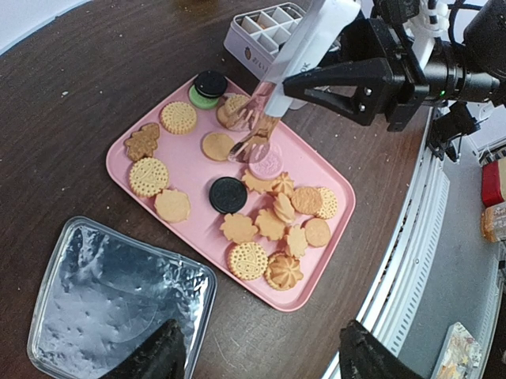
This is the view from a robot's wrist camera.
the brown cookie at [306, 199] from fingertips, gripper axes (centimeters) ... right 6 / down 6 / forward 26
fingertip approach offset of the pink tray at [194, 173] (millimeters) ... 240
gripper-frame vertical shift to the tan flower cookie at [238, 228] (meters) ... down 0.07
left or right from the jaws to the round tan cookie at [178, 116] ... left
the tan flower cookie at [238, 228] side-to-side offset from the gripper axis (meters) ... left 0.03
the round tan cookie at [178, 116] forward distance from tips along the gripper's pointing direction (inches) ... 11
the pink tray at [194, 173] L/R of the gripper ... left
